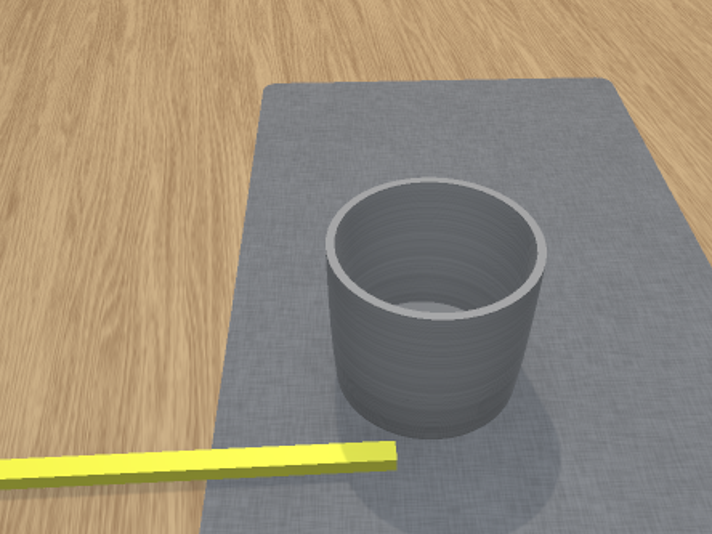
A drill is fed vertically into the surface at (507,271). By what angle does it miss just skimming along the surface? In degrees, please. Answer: 1°.
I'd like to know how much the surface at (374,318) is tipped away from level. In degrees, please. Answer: 90°.
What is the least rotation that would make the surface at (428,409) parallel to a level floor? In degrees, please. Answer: 88°.
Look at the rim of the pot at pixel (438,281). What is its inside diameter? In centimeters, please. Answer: 10cm.
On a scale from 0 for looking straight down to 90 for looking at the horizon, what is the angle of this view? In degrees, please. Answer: 48°.
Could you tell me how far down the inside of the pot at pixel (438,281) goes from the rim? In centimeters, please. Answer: 9cm.
